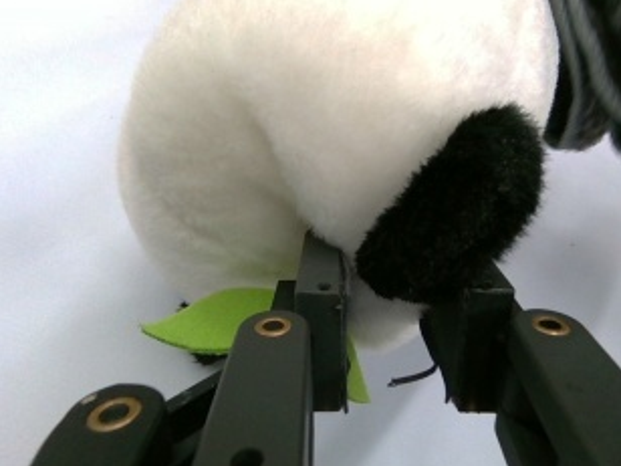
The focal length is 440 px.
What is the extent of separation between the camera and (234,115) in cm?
9.5

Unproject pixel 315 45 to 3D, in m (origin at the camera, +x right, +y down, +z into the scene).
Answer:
(0.001, -0.039, 0.091)

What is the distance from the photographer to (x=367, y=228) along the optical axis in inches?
3.34

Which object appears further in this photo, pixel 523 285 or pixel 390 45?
pixel 523 285

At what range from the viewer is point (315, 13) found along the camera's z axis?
0.090 metres

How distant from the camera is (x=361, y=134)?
0.085 m

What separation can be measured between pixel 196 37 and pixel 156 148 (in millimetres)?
24

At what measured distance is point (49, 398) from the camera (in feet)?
0.456

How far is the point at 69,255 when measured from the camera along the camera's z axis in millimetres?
166

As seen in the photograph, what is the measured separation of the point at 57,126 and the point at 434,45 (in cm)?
17.2

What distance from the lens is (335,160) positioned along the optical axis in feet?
0.273

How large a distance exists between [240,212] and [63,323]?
0.303 ft

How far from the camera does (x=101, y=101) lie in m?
0.211

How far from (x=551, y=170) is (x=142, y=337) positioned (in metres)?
0.265

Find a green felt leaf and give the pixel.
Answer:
[212, 321]

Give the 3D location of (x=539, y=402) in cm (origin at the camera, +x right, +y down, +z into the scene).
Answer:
(3.1, 2.3, 5.7)

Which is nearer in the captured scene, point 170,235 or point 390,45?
point 390,45

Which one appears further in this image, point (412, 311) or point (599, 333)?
point (599, 333)
